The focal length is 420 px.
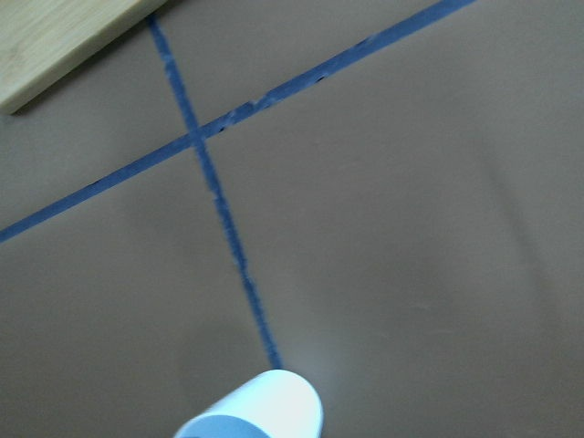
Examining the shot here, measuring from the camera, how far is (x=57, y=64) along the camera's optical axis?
0.32 metres

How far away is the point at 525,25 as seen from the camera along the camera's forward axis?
0.24 meters

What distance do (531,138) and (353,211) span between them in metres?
0.11

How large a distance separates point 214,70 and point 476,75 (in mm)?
170

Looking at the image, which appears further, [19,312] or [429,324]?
[19,312]

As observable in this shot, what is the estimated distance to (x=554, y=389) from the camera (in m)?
0.24

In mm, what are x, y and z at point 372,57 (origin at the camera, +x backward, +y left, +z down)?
(-264, -50, -101)

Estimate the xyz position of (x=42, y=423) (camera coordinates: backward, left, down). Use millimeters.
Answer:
(-356, 213, 175)

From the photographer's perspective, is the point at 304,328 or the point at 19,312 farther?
the point at 19,312

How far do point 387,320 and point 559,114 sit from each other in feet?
0.51

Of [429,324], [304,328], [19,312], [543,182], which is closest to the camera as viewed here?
[543,182]

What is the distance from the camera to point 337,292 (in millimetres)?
278

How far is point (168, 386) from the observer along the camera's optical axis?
31.8cm

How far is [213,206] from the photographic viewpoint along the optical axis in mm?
301

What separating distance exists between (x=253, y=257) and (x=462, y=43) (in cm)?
18.8

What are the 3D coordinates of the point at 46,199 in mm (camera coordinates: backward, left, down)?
(-343, 201, -15)

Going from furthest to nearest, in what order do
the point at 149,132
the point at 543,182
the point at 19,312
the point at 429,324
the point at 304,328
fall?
the point at 19,312 → the point at 149,132 → the point at 304,328 → the point at 429,324 → the point at 543,182

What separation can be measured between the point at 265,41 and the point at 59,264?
0.783 ft

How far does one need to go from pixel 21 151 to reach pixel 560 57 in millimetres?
393

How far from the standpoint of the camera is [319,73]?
0.27 metres

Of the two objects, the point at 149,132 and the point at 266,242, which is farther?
the point at 149,132

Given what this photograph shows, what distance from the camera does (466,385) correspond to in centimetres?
25.8

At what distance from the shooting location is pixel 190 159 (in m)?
0.30
